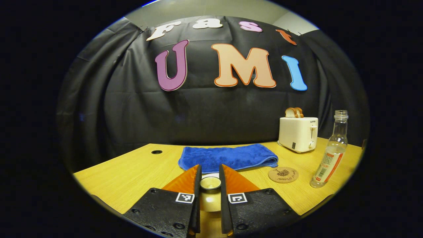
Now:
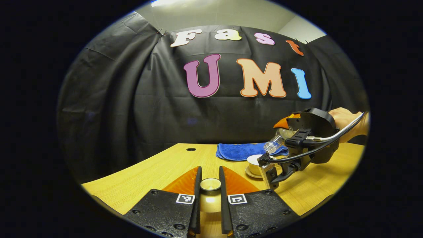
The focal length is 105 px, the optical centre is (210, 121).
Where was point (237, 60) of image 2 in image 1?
[212, 46]
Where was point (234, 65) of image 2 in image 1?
[209, 52]
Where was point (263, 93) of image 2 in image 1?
[246, 82]
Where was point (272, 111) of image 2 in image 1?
[258, 104]
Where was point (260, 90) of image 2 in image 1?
[242, 78]
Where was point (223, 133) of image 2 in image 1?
[196, 132]
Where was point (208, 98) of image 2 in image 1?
[177, 90]
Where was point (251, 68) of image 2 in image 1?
[230, 53]
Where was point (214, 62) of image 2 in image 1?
[182, 49]
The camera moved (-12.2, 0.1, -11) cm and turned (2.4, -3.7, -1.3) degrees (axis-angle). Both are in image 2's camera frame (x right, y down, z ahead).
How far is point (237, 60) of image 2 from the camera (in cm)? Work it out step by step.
In image 1: (212, 46)
Lens distortion: too large to triangulate
Estimated depth: about 59.5 cm
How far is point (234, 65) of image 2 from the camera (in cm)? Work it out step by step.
In image 1: (209, 52)
Lens distortion: too large to triangulate
Estimated depth: about 61.1 cm
